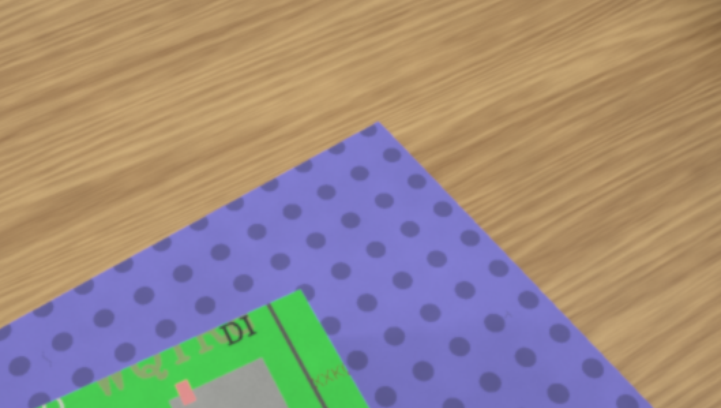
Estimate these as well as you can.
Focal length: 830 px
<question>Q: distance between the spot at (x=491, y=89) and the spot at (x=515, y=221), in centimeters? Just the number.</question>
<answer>5.0</answer>
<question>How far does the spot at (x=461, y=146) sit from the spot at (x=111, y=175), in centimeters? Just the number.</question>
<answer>10.4</answer>
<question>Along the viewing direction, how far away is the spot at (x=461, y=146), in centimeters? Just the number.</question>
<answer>25.1</answer>
